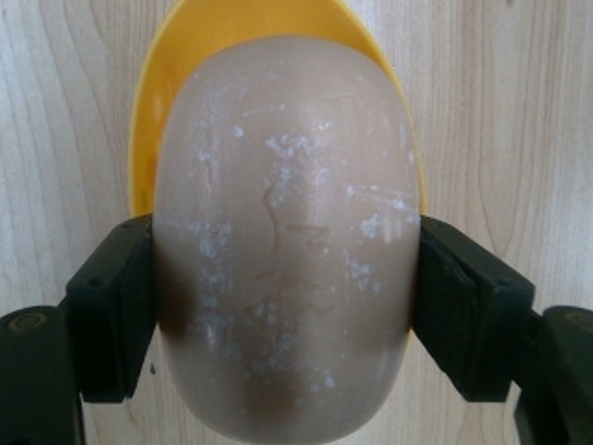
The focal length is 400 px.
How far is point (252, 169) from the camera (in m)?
0.072
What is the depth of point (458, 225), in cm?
16.4
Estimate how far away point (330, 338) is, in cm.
7.6
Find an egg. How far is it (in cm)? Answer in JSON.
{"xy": [288, 216], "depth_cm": 7.2}
